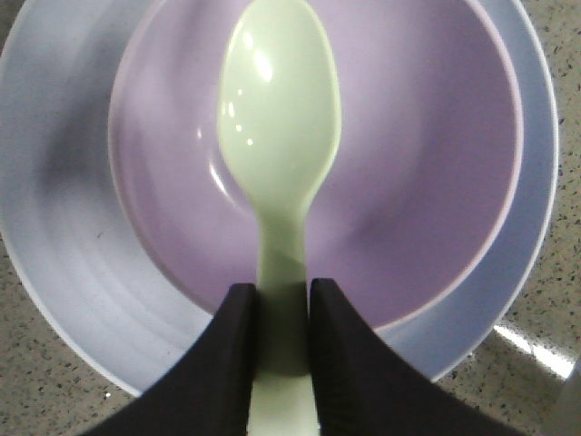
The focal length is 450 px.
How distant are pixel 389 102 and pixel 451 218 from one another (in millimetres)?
54

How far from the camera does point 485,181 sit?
0.548ft

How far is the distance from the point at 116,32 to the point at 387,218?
13.5 cm

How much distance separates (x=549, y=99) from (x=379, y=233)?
85mm

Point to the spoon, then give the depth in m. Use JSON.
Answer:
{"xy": [277, 136], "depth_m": 0.137}

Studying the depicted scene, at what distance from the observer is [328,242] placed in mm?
189

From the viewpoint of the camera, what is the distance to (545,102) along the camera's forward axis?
178 millimetres

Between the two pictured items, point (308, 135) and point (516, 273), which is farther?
point (516, 273)

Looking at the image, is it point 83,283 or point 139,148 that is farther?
point 83,283

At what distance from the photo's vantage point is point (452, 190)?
0.572ft

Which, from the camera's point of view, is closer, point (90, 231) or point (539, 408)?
point (90, 231)

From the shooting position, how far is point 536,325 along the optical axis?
0.23 m

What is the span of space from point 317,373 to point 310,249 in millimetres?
84

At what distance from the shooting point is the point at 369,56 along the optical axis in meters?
0.18

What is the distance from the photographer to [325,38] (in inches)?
5.34

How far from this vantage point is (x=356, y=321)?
9.3 centimetres

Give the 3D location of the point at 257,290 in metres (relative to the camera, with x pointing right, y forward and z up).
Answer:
(-0.006, 0.112, -0.023)

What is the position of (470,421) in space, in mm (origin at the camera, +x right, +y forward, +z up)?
(26, 61, -30)
